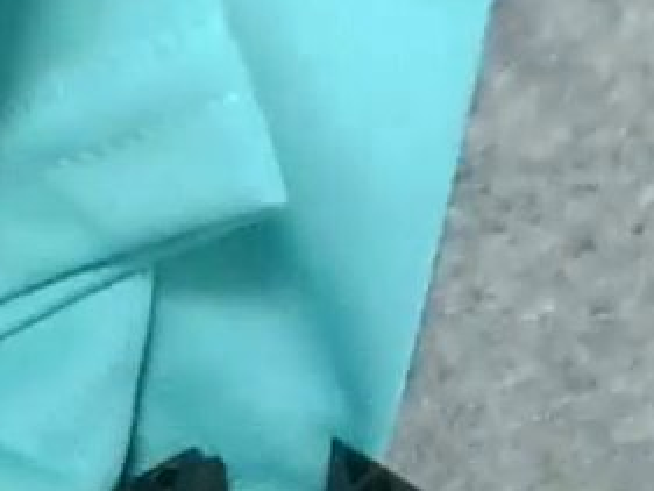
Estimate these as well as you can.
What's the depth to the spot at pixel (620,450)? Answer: About 5.6 inches.
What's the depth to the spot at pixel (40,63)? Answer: About 4.9 inches.
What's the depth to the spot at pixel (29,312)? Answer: About 5.1 inches.
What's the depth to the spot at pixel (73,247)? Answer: About 5.0 inches.
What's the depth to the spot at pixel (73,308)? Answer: About 5.2 inches.
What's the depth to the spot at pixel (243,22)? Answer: About 5.2 inches.
